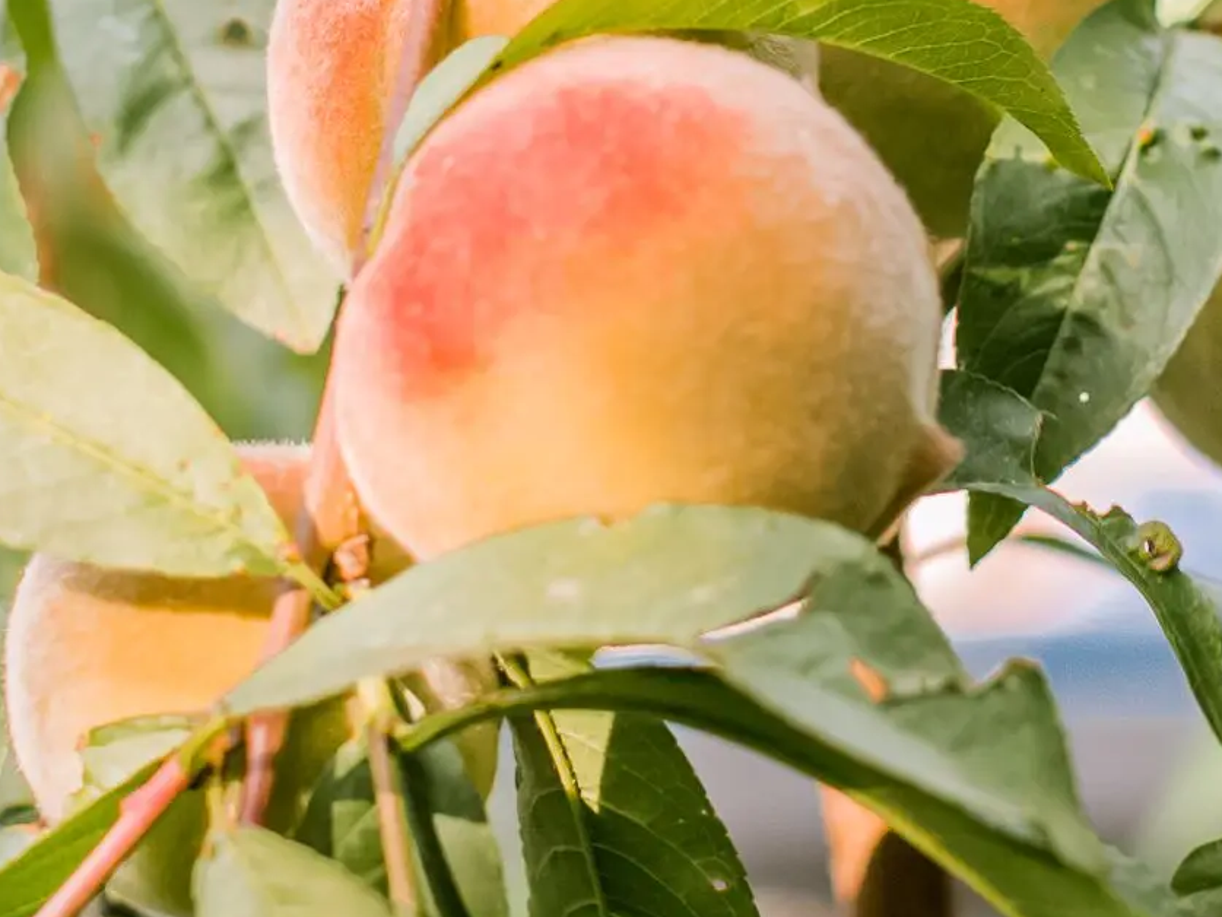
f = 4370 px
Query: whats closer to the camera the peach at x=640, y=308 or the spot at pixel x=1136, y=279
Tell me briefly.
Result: Closer: the peach at x=640, y=308
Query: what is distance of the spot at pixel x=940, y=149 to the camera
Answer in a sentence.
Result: I'd say 52 cm.
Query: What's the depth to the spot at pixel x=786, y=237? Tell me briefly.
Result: Roughly 41 cm from the viewpoint.
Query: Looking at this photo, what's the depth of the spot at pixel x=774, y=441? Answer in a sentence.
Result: It's 41 cm away.
